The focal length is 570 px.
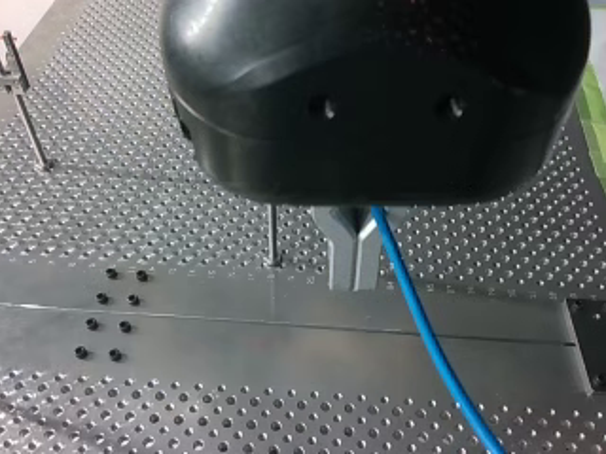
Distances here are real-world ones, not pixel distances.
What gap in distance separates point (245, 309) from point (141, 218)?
170mm

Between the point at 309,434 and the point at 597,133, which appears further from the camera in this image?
the point at 597,133

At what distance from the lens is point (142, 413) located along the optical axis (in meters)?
0.476

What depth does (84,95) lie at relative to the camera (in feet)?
2.574

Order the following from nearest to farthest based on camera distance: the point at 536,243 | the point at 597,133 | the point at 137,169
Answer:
the point at 536,243
the point at 137,169
the point at 597,133

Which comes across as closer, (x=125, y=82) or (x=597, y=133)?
(x=597, y=133)

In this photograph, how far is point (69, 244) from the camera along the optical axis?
0.602 meters

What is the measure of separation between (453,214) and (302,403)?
28.4 cm

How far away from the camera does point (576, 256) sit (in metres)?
0.604

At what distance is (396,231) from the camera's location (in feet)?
2.054

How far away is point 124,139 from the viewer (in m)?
0.723

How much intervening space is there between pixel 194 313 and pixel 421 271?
0.232 metres

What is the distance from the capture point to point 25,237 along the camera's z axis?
1.998ft

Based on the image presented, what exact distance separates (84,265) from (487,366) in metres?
0.402

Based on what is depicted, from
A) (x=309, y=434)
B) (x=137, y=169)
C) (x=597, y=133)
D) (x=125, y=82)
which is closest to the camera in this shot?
(x=309, y=434)

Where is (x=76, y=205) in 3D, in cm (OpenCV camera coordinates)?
(-25.1, -2.4, 64.3)

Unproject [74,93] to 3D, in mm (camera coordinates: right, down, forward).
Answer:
(-307, -179, 786)

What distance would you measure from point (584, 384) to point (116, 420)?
0.401m

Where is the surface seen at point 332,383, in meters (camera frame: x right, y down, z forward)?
(0.026, 0.137, 0.500)

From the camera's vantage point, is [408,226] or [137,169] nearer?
[408,226]

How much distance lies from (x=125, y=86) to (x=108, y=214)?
24.9 centimetres

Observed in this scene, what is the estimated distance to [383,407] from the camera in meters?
0.483

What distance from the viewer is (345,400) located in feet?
1.602
